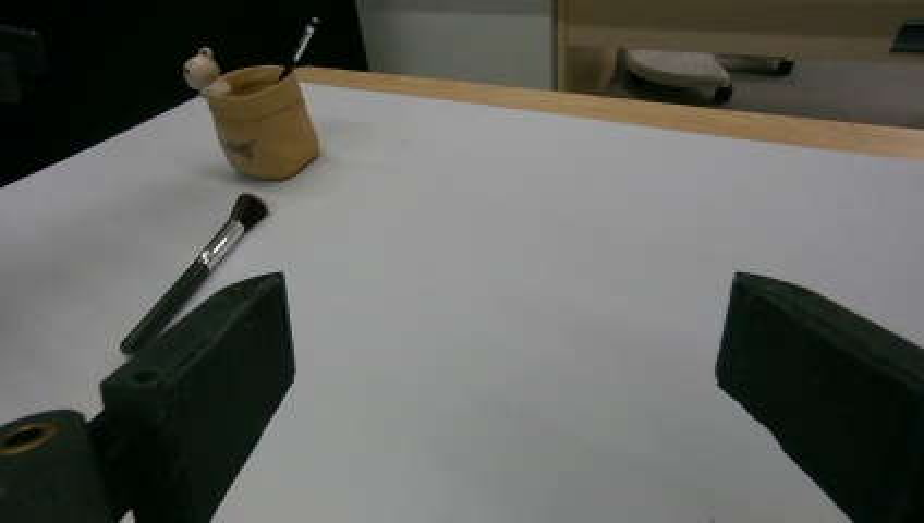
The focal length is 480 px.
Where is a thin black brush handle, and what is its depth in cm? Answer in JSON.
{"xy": [151, 323], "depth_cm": 28.3}
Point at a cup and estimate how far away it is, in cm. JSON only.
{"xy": [266, 136], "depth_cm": 38.7}
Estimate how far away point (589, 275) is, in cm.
28.0
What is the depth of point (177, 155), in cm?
48.3
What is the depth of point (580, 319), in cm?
25.6
